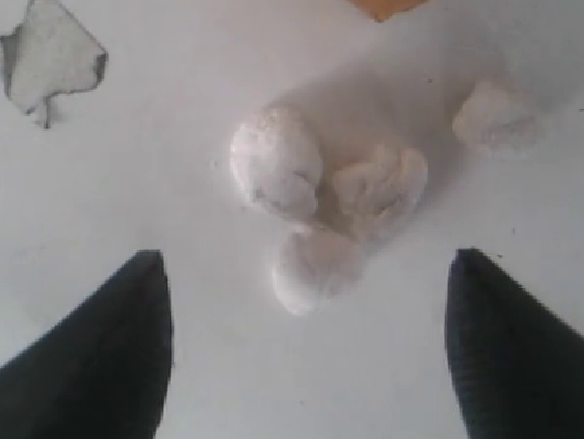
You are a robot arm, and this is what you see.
How far is the small pale scrap beyond where the jaws currently end, along the gripper axis? Answer: approx. 1.2 inches
Compute the lateral displacement of the small pale scrap from the center of the fingertips. Answer: left: 2.1 inches
wrist camera: gripper needs up or down to point at the small pale scrap? Answer: up
